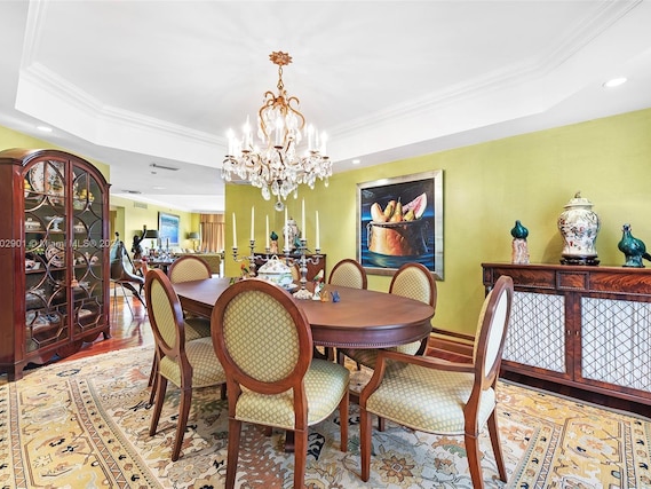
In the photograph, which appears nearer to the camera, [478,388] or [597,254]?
[478,388]

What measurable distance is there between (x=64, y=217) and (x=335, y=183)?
3019mm

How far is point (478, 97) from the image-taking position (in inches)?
104

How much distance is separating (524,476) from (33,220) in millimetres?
4120

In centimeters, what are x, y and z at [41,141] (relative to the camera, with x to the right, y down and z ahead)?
(-281, -102, 330)

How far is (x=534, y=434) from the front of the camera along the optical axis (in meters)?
1.83

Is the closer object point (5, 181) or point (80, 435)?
point (80, 435)

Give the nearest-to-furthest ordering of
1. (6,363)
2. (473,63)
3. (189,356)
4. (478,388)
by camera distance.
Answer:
(478,388)
(189,356)
(473,63)
(6,363)

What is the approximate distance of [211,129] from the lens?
379 cm

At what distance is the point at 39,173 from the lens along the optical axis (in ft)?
9.83

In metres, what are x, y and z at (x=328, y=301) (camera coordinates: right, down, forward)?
(0.03, 0.37, 2.04)

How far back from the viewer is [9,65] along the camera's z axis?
2.00m

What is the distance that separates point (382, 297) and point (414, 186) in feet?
5.97

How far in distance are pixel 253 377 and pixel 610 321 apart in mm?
2332

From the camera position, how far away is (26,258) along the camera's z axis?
2.97 m

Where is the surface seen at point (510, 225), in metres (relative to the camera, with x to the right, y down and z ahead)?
(1.74, -0.18, 2.88)

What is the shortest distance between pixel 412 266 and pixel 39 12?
2.77 m

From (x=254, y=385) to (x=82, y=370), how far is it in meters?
2.44

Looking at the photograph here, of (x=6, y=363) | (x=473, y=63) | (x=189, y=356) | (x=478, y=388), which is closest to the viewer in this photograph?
(x=478, y=388)

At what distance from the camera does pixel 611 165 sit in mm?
2339

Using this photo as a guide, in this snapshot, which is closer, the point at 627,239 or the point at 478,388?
the point at 478,388

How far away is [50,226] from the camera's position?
3.14 m

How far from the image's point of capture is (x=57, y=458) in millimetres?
1749
